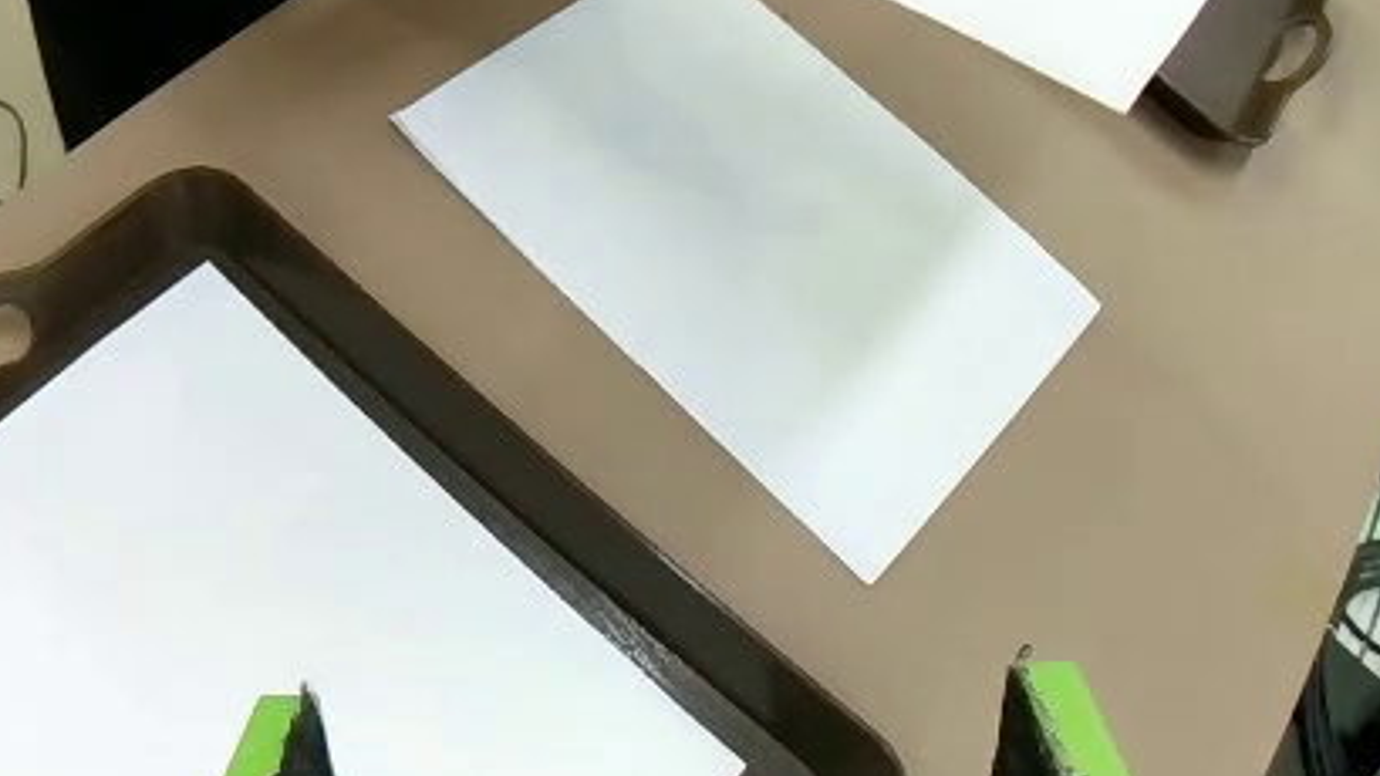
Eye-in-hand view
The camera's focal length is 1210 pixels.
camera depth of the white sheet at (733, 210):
56.6 cm.
